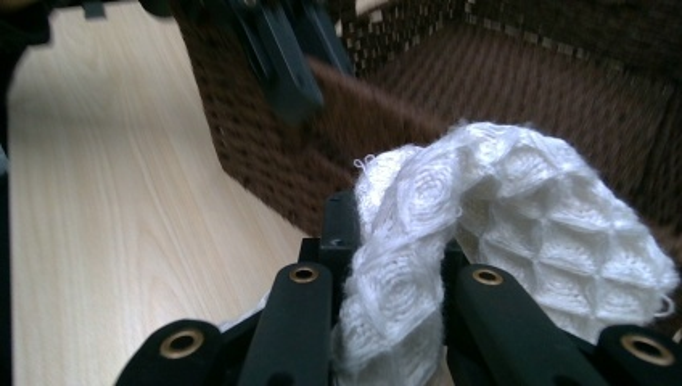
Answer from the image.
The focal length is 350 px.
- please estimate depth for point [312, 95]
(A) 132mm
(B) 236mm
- A
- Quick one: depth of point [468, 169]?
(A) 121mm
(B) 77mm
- B
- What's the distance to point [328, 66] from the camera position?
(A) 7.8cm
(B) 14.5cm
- B
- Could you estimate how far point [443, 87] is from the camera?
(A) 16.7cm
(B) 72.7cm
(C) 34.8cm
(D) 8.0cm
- C
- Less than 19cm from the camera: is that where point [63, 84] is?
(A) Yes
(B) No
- B
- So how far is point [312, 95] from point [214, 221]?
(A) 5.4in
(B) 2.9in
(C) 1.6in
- A
